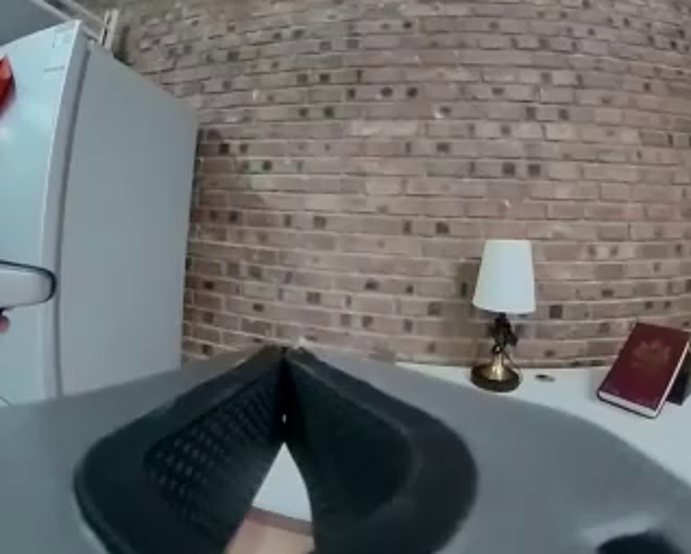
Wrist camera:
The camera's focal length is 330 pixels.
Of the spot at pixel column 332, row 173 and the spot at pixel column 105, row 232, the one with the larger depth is the spot at pixel column 332, row 173.
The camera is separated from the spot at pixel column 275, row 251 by 1021 millimetres.
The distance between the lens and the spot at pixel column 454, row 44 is 855 millimetres.
